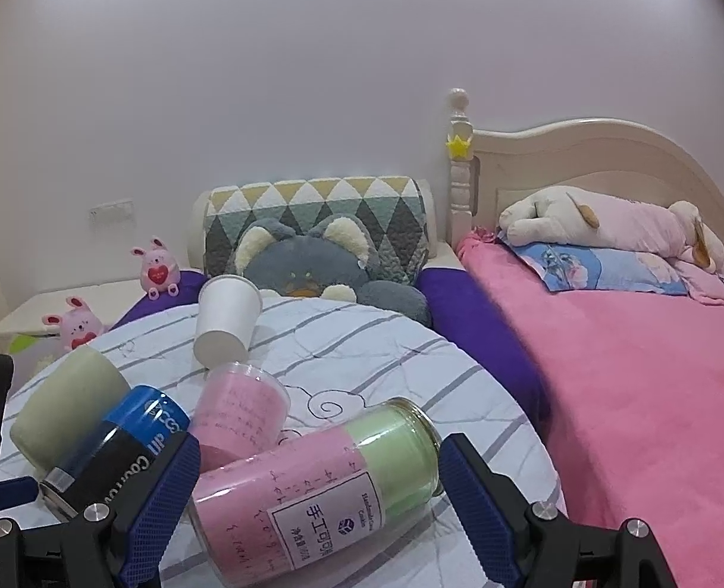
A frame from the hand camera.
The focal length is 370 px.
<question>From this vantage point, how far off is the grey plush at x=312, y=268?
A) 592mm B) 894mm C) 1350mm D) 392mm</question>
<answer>B)</answer>
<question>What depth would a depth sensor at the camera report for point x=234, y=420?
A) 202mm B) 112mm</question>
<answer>A)</answer>
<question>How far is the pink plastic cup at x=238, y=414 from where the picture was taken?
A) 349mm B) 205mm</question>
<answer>B)</answer>
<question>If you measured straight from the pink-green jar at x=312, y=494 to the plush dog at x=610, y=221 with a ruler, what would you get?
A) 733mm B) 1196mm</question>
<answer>B)</answer>
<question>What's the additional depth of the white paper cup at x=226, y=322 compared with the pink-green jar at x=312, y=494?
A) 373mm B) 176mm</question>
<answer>B)</answer>
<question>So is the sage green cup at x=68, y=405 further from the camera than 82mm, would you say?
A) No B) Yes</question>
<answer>B)</answer>
